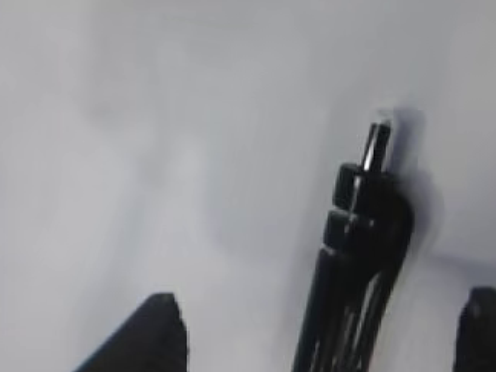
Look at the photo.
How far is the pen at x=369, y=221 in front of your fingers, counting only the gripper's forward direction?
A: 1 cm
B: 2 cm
B
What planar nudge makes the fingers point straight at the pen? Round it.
Right: 1 cm and up: 1 cm
